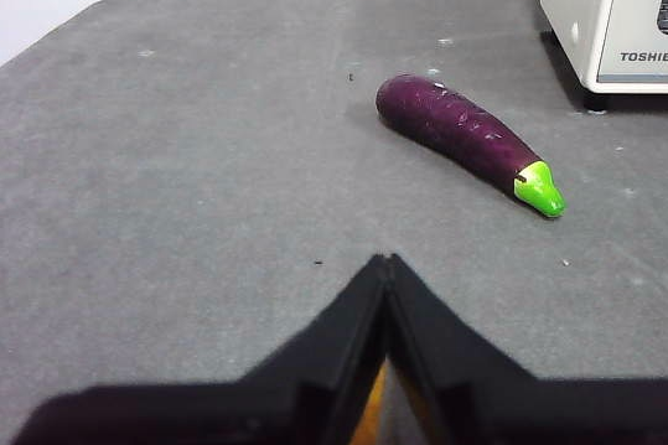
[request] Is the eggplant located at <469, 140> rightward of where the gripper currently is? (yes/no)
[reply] yes
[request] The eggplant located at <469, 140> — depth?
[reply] 359 mm
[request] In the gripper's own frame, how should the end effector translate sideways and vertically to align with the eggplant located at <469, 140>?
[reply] right: 53 mm and down: 43 mm
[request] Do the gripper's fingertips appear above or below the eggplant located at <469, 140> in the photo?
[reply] below
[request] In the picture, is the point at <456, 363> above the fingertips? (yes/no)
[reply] no
